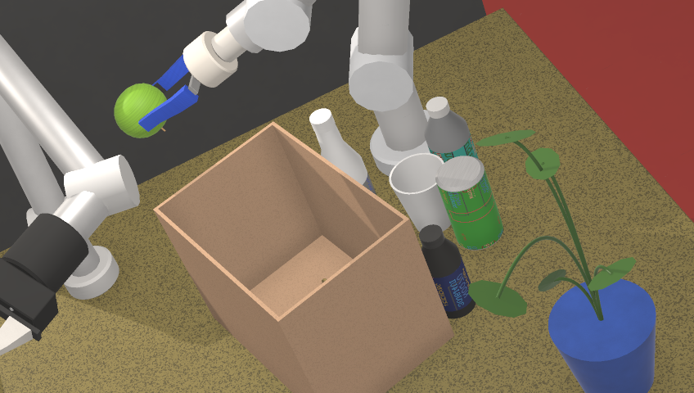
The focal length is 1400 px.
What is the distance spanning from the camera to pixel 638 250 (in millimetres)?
1816

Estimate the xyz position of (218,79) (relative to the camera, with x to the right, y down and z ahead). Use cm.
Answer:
(-18.1, -16.5, 197.3)

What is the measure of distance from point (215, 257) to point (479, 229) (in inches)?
14.14

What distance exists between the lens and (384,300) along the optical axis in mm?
1700

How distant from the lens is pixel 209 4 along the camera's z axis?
225.6 cm

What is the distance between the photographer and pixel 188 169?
87.23 inches

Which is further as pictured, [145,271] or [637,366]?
[145,271]

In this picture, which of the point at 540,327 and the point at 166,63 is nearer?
the point at 540,327

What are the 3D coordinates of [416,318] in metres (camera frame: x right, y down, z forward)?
(0.086, 0.152, 1.749)

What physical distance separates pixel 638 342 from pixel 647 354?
3.6 cm

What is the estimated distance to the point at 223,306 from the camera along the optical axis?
184.6 cm

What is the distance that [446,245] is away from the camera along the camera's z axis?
176.3 cm

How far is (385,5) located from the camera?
185.6cm

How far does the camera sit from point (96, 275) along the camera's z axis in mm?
2047

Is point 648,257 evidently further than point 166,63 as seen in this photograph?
No

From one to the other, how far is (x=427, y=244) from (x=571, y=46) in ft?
5.329

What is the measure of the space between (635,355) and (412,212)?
443mm
